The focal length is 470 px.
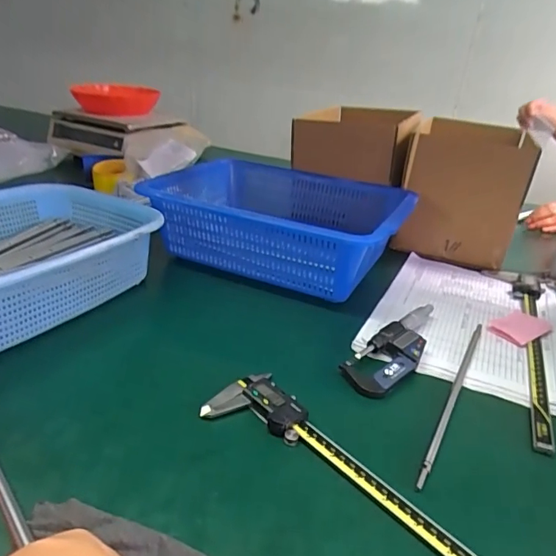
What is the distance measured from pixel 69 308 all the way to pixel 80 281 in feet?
0.114

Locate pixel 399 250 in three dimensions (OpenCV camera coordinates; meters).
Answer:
(0.197, -0.045, 0.760)

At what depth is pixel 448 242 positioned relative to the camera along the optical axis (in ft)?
2.400

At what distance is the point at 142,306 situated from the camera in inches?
22.99

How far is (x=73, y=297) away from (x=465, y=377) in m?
0.417

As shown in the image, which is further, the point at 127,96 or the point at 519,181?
the point at 127,96

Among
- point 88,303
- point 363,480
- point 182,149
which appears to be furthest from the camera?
point 182,149

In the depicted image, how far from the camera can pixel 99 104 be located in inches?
37.41

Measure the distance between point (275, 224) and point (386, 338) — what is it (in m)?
0.181

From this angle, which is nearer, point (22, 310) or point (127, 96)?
point (22, 310)

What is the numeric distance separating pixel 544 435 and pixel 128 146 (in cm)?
81.9

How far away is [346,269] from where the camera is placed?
58.3 cm

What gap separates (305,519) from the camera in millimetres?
330

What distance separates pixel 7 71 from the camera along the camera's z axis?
158.8 centimetres

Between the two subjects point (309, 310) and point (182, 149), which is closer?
point (309, 310)

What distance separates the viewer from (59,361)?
45.5cm

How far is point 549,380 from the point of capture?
1.548 feet

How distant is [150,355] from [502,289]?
1.603 ft

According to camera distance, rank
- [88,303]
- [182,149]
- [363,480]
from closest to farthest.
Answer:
[363,480]
[88,303]
[182,149]

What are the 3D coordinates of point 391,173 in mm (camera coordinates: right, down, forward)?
(192, -178, 794)

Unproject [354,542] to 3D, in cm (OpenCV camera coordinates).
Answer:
(5.2, 17.9, 31.5)

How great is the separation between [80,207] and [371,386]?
0.446 m

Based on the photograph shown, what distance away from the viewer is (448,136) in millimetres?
747
